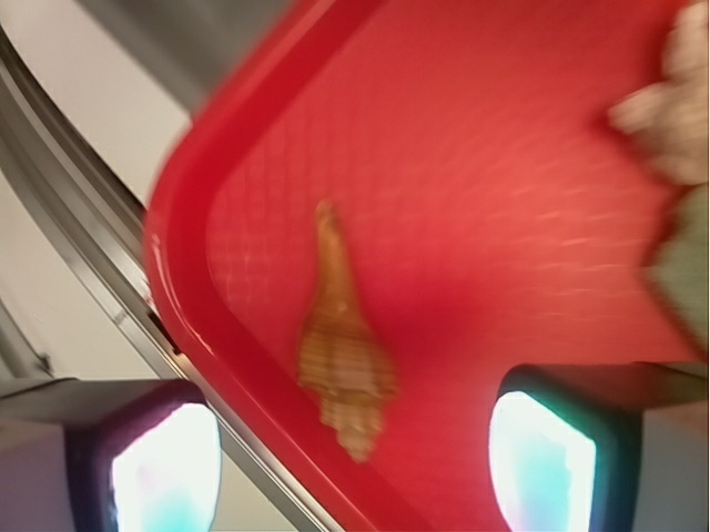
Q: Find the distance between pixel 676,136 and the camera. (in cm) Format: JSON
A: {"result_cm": 9.1}
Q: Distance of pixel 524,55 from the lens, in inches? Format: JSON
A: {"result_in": 4.5}
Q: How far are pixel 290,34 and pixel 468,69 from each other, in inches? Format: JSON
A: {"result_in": 2.4}
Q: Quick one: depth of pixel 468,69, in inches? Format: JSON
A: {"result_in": 4.6}
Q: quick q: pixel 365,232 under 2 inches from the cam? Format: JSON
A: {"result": false}
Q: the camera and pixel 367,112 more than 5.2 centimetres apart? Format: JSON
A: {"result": true}
